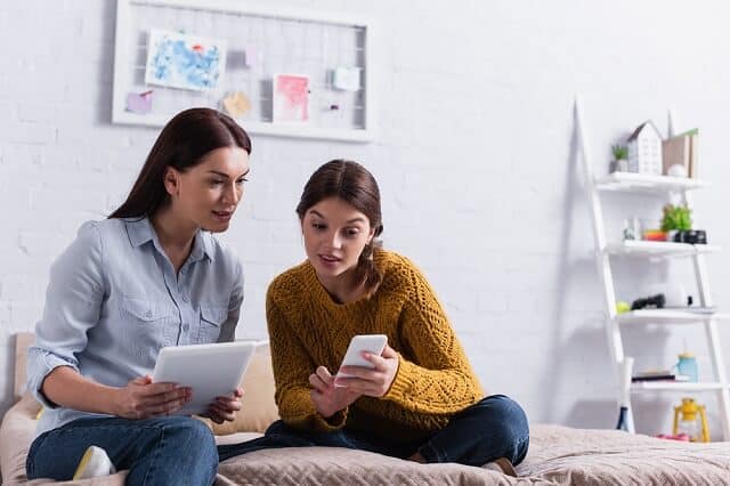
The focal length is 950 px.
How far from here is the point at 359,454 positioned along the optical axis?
5.09 feet

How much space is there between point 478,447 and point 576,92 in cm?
213

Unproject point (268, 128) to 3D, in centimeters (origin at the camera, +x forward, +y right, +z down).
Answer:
(310, -32, -38)

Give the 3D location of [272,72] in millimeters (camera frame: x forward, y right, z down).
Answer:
(3154, -309, -567)

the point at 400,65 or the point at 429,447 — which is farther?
the point at 400,65

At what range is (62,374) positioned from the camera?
1.51 metres

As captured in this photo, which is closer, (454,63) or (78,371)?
(78,371)

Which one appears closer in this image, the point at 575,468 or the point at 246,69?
the point at 575,468

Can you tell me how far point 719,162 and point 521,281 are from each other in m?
0.98

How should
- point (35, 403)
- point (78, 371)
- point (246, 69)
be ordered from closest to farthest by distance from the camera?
point (78, 371), point (35, 403), point (246, 69)

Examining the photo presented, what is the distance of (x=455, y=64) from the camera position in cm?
338

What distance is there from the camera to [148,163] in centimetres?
171

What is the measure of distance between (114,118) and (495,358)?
1.51 meters

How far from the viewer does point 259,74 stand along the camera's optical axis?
10.3ft

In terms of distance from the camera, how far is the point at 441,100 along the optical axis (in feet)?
11.0

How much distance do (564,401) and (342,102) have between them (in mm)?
1315

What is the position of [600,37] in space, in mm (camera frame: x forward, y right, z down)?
(3568, 887, -775)

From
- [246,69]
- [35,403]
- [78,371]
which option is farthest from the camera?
[246,69]

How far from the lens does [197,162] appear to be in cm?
167

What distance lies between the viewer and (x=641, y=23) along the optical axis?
11.9 feet

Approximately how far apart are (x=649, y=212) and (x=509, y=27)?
34.3 inches

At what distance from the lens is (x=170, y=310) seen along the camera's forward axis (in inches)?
65.4

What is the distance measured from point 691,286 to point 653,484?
221cm
